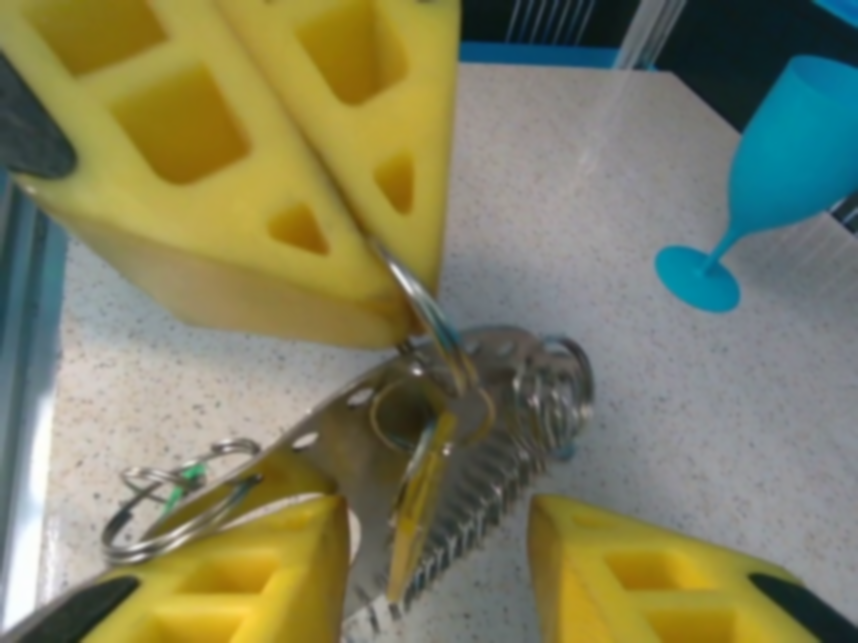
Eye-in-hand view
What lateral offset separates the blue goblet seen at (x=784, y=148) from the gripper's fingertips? My estimate is 8.4 inches right.
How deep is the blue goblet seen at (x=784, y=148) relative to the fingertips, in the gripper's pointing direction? Close to 10.5 inches.
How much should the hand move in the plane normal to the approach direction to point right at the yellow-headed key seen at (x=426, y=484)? Slide 0.1 inches left and 0.4 inches up.
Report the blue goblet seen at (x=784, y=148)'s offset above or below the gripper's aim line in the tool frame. Should be 1.2 inches up.
